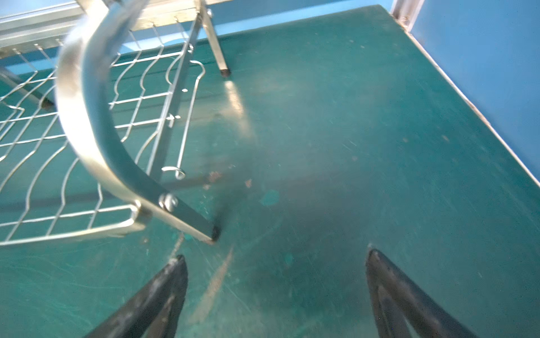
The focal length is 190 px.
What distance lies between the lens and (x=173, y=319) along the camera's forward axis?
8.2 centimetres

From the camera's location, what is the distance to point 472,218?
161 mm

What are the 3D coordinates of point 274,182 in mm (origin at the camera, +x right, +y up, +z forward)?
(3, -28, 201)

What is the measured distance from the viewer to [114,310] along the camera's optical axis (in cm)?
16.1

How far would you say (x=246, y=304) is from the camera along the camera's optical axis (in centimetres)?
15.2

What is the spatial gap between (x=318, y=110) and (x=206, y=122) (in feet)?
0.491

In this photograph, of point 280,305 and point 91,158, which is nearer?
point 91,158

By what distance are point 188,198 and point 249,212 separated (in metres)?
0.069

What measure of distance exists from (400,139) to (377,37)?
19.1 cm

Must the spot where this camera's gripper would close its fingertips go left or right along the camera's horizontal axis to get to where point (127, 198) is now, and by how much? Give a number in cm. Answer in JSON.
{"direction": "left", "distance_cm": 7.1}

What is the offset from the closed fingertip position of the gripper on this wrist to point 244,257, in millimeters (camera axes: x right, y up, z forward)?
(-23, -35, 75)

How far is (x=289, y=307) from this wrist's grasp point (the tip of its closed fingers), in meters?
0.082

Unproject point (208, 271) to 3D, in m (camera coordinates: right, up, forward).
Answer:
(-0.055, -0.096, 0.167)

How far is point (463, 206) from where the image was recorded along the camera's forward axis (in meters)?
0.166

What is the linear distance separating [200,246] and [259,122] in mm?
145

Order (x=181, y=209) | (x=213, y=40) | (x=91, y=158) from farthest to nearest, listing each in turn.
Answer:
(x=213, y=40), (x=181, y=209), (x=91, y=158)

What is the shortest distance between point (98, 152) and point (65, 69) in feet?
0.103

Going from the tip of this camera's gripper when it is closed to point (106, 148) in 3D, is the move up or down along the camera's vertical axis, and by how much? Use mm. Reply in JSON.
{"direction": "up", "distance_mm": 53}

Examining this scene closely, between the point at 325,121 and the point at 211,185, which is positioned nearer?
the point at 211,185

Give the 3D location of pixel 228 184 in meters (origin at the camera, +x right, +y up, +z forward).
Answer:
(-0.046, -0.030, 0.206)

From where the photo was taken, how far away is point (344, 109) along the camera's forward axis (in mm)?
239

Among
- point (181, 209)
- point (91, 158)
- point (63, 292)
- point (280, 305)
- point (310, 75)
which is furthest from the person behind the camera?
point (310, 75)

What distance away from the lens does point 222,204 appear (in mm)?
196

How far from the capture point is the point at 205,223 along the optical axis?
15.9 cm

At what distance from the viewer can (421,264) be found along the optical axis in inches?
5.92

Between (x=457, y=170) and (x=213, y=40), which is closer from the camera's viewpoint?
(x=457, y=170)

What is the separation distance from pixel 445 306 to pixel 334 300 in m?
0.077
